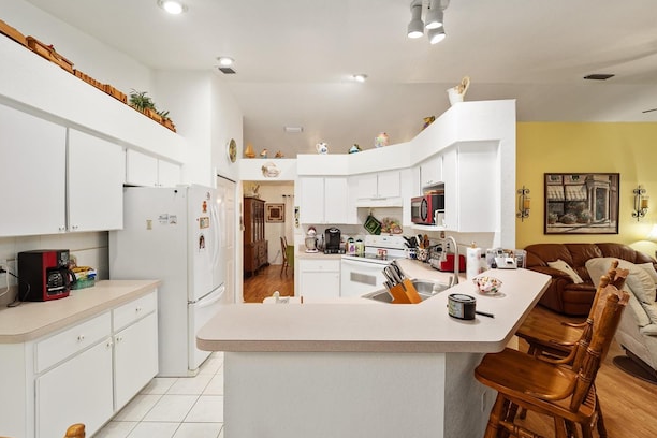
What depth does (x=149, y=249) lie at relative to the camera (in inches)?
106

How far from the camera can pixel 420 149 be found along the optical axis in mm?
3686

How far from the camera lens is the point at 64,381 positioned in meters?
1.65

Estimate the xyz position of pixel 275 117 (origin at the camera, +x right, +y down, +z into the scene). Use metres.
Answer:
(-0.91, -1.71, 5.15)

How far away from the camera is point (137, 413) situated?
2.19 meters

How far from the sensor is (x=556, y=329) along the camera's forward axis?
186 centimetres

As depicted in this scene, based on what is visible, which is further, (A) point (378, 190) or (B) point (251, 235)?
(B) point (251, 235)

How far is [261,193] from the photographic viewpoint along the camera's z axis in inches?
355

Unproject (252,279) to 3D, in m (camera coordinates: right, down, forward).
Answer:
(-1.76, 1.41, 7.02)

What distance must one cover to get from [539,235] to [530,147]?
1459 millimetres

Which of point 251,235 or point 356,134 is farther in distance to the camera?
point 251,235

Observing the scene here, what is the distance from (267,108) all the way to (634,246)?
638 centimetres

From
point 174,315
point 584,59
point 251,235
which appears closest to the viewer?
point 174,315

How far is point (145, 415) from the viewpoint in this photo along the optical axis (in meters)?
2.17

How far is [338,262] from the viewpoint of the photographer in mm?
4559

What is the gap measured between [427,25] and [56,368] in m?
3.12

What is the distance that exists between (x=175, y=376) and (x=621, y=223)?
6.74m

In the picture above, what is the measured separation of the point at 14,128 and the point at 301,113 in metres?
3.83

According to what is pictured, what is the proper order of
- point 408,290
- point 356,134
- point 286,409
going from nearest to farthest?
point 286,409 < point 408,290 < point 356,134

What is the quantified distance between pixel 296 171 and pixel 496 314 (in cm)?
404

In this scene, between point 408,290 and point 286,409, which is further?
point 408,290

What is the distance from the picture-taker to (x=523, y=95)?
4666mm

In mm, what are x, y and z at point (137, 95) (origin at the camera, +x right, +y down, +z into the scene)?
(-1902, -1234, 3015)
